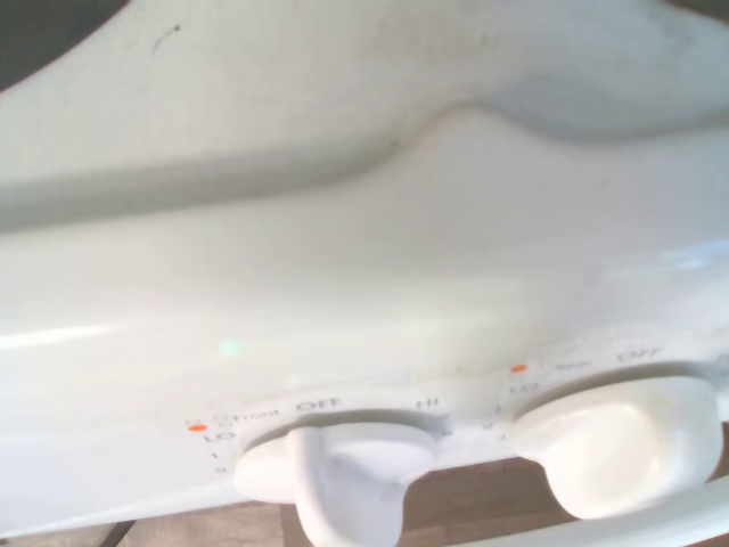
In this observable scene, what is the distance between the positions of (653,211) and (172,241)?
0.266 feet

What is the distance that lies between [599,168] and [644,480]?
0.076 m

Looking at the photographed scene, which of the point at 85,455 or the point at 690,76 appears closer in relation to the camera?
the point at 690,76

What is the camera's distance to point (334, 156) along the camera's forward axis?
0.124 meters

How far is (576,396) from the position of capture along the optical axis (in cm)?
15.6

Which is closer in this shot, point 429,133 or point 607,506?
point 429,133

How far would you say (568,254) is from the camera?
11.8 cm

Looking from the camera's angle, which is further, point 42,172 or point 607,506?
point 607,506

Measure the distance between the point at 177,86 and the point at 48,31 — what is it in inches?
0.97

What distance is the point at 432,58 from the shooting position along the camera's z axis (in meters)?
0.126

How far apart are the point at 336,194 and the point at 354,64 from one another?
2.7 cm

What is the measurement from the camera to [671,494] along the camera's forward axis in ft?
0.490

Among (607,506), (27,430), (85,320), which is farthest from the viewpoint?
(607,506)

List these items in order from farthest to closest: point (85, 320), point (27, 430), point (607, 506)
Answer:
point (607, 506)
point (27, 430)
point (85, 320)

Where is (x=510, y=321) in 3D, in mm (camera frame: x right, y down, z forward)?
(25, 8, 126)

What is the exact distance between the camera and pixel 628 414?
0.149 meters

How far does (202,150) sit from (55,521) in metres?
0.135

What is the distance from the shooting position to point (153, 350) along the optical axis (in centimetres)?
11.9

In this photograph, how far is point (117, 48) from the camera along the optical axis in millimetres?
125

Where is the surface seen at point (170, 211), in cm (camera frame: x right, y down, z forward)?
(-3.4, -1.1, 11.4)

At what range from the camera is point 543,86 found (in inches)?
4.97

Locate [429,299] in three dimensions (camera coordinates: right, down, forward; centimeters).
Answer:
(1.0, 0.4, 11.8)

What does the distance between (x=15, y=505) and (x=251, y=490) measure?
66 millimetres
